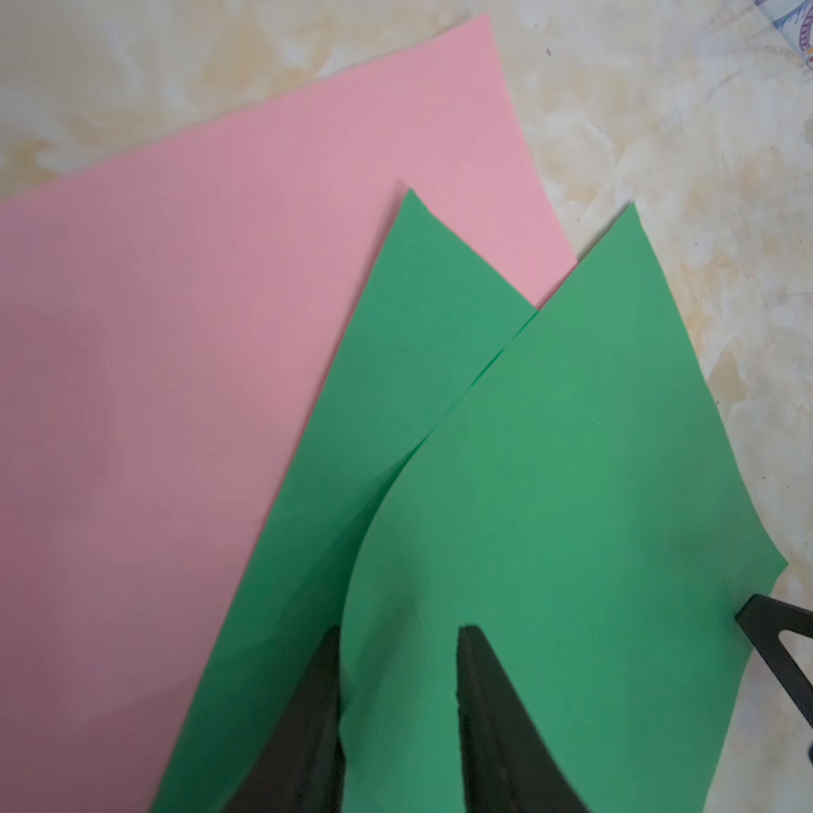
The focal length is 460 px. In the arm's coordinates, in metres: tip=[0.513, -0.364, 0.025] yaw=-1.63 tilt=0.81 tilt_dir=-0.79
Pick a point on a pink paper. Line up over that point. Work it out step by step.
Pink paper: at (44, 379)
Where the gripper would land: (392, 644)
Offset right in the image ≈ -0.063 m
Offset up in the image ≈ 0.050 m
Image right, in the arm's axes = (cos(yaw), sin(yaw)) = (cos(-1.63), sin(-1.63)) = (-0.059, -0.998)
Image up, in the arm's axes = (-sin(yaw), cos(yaw)) = (0.998, -0.059)
Move = offset right · image right + offset up · image up = -0.063 · (-0.059, -0.998) + 0.050 · (0.998, -0.059) = (0.054, 0.060) m
Goal = tip + move = (0.513, -0.364) + (0.054, 0.060) = (0.567, -0.304) m
Distance to move = √(0.054² + 0.060²) = 0.081 m
Lined up already (within 0.02 m)? 0.081 ≥ 0.02, so no
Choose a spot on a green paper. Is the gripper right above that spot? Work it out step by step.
Green paper: at (568, 523)
Where the gripper would land: (392, 644)
Offset right in the image ≈ 0.064 m
Offset up in the image ≈ 0.018 m
Image right, in the arm's axes = (cos(yaw), sin(yaw)) = (cos(-1.63), sin(-1.63)) = (-0.059, -0.998)
Image up, in the arm's axes = (-sin(yaw), cos(yaw)) = (0.998, -0.059)
Move = offset right · image right + offset up · image up = 0.064 · (-0.059, -0.998) + 0.018 · (0.998, -0.059) = (0.014, -0.065) m
Goal = tip + move = (0.513, -0.364) + (0.014, -0.065) = (0.527, -0.429) m
Distance to move = √(0.014² + (-0.065)²) = 0.066 m
Lined up (within 0.02 m)? 0.066 ≥ 0.02, so no
